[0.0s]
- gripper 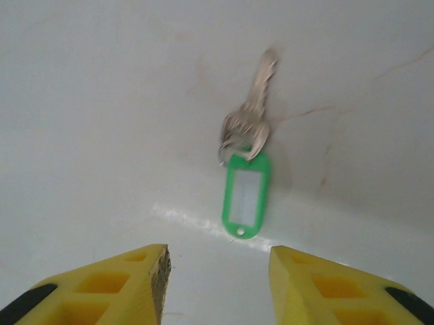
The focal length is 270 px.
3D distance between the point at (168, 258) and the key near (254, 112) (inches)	3
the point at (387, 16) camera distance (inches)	4
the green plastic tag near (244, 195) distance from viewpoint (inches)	6
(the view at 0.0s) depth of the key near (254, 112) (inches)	5
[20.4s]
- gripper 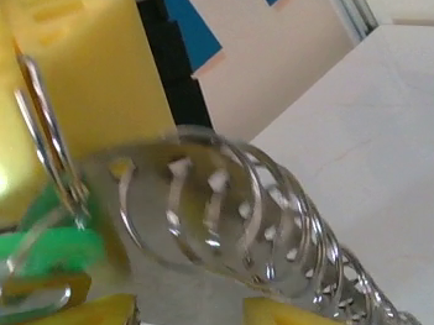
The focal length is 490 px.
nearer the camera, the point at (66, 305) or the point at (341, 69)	point at (66, 305)
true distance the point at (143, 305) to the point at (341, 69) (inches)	30
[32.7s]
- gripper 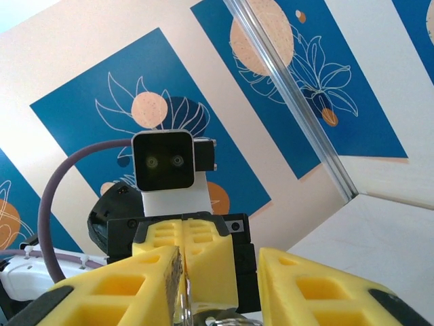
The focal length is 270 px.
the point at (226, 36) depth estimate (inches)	31
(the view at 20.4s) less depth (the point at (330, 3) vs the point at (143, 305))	point at (143, 305)
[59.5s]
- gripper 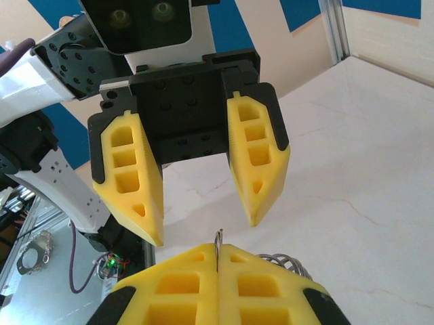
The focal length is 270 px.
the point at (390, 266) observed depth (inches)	15
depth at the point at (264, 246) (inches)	20
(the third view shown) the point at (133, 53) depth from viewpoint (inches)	30
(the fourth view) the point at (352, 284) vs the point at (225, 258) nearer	point at (225, 258)
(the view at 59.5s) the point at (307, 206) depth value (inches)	20
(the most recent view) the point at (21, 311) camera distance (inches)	28
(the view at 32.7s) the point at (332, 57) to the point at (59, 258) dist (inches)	26
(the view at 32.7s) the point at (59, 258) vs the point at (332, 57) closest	point at (59, 258)
